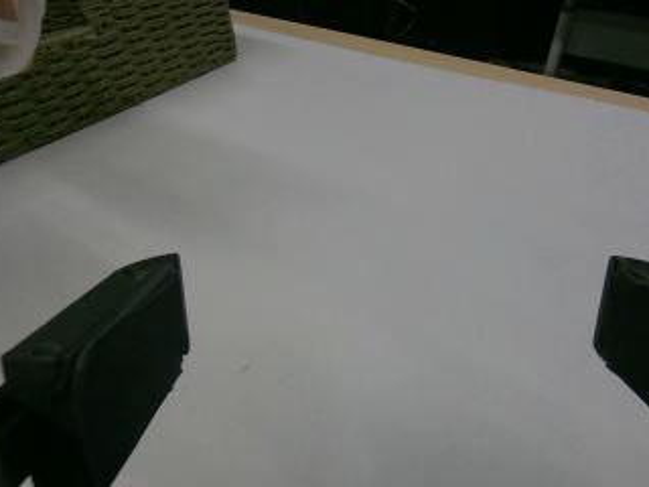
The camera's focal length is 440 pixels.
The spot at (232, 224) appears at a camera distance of 295 mm.
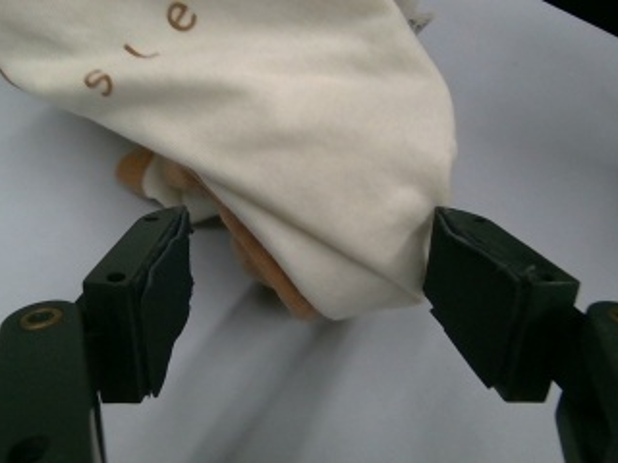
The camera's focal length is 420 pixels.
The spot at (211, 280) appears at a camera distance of 131 mm.
